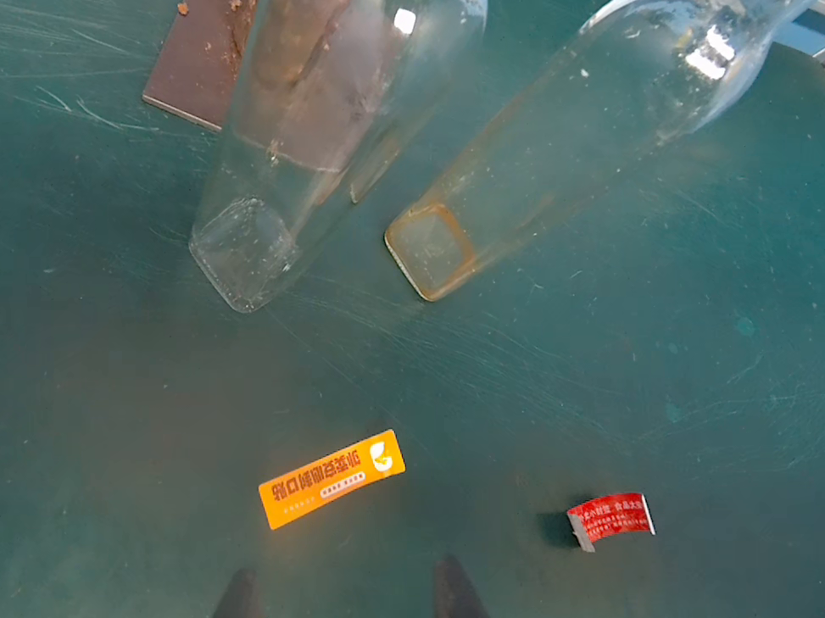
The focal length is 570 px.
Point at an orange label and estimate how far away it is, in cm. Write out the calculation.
Position in the image: (298, 492)
Edge pixels: (264, 508), (398, 450)
Size in the image = sqrt((398 - 264)^2 + (508 - 450)^2) = 146 px
Real size: about 7.5 cm
Distance from the camera = focal length * real size / size in the image = 570 * 7.5 / 146 = 29.3 cm
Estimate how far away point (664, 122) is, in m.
0.196
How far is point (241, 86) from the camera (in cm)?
18.7
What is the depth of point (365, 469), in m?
0.300
